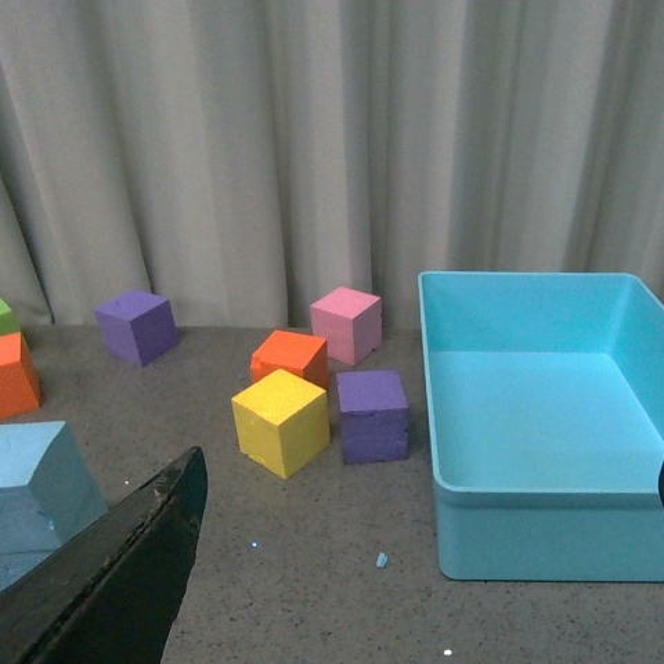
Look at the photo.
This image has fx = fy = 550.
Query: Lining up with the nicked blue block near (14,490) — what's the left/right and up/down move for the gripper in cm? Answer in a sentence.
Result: Shift it 21.2 centimeters left and 15.8 centimeters down.
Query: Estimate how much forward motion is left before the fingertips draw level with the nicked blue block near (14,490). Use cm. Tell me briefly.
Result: 14.6 centimeters forward.
